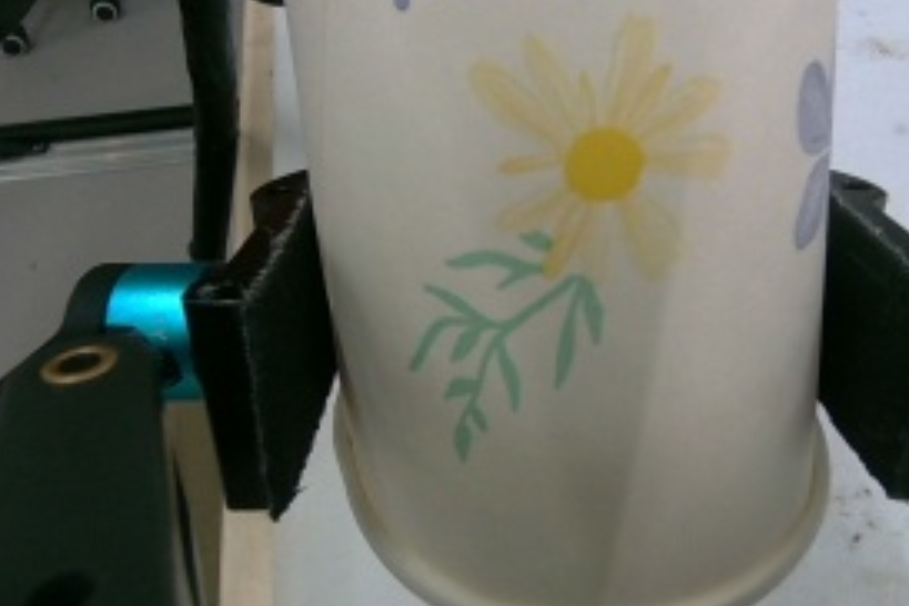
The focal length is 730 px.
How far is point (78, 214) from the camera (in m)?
1.284
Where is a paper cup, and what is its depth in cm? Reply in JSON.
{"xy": [564, 14], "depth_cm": 6.6}
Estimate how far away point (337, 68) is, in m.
0.074
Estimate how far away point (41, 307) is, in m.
1.118
